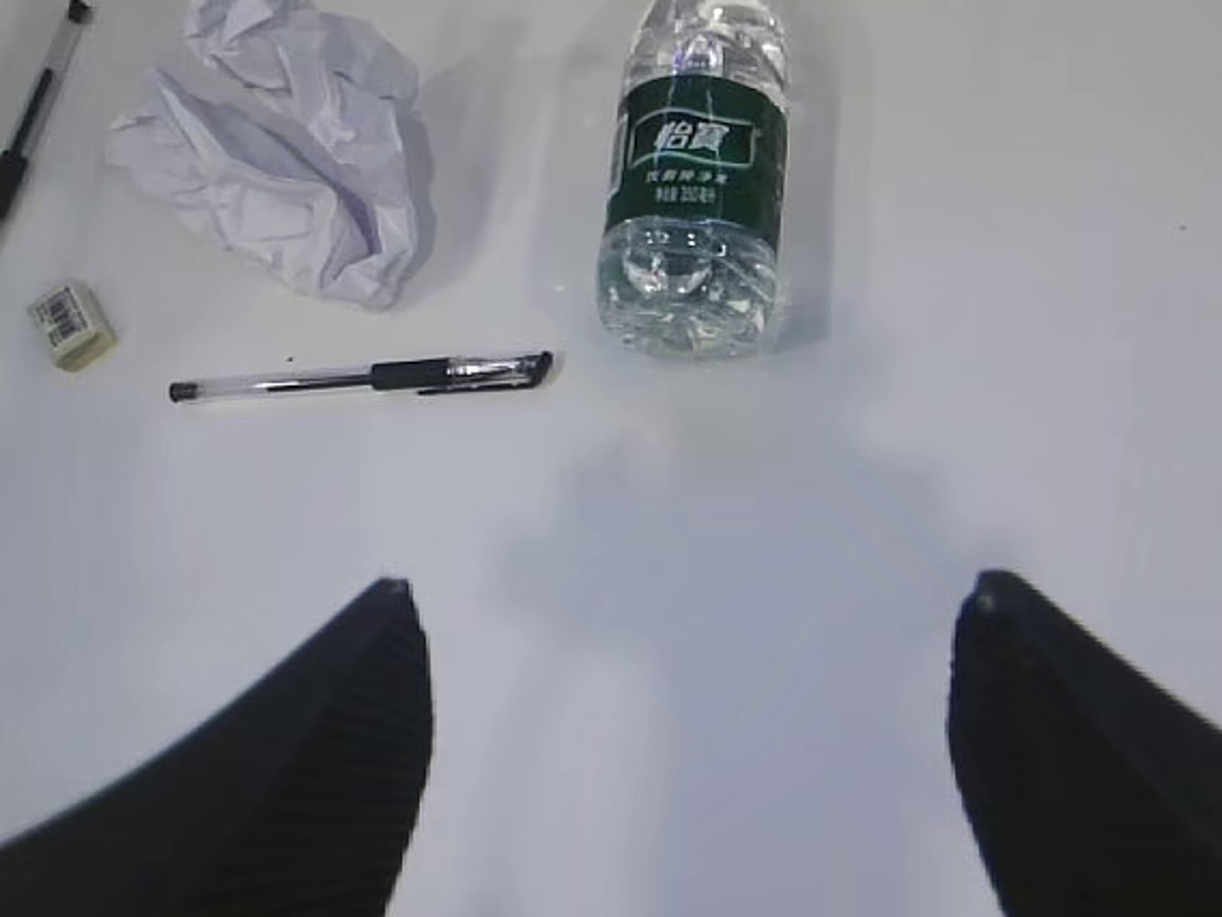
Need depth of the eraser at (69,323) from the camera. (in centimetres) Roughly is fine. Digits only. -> 42
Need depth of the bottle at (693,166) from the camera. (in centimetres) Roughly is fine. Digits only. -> 34
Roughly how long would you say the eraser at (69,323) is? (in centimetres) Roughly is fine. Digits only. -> 4
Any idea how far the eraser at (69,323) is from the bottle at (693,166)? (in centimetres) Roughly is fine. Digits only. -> 27
